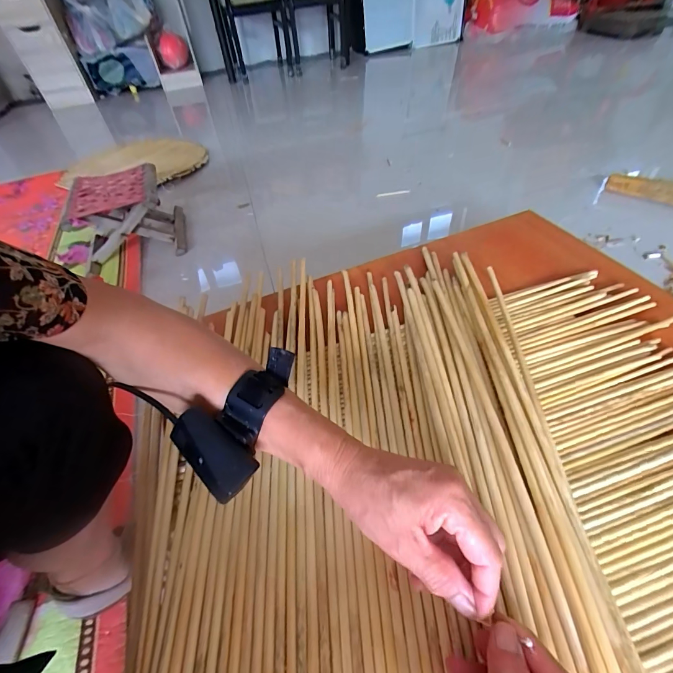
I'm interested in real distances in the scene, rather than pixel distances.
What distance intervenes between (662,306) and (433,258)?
1.007 ft

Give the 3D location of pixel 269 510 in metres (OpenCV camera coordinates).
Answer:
(-0.062, 0.162, 0.329)

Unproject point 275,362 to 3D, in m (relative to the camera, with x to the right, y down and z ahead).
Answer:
(-0.051, 0.022, 0.298)

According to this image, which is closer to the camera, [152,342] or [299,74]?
[152,342]

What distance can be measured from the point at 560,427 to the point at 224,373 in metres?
0.352

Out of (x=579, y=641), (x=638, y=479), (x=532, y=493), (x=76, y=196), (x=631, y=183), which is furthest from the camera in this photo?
(x=631, y=183)

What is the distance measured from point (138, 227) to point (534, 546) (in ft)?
3.656

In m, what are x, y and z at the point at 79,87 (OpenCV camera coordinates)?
(-1.337, -1.295, 1.839)

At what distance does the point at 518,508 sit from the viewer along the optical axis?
302mm

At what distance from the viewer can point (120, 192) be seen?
955 mm

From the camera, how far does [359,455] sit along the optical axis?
0.873ft

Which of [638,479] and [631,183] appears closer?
[638,479]

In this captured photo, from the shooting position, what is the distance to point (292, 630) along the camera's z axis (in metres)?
0.272

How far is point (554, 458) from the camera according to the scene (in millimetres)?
318

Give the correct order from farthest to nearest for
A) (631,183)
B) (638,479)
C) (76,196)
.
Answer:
(631,183) → (76,196) → (638,479)

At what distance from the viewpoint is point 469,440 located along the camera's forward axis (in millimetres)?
356

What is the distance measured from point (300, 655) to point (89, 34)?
2.532m

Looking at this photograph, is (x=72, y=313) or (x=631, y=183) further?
(x=631, y=183)

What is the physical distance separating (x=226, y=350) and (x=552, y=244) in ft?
1.853

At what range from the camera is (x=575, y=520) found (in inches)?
11.26

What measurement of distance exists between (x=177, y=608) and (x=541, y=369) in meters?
0.442

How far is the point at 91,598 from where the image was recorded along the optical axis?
447mm

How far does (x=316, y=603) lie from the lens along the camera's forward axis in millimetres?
282
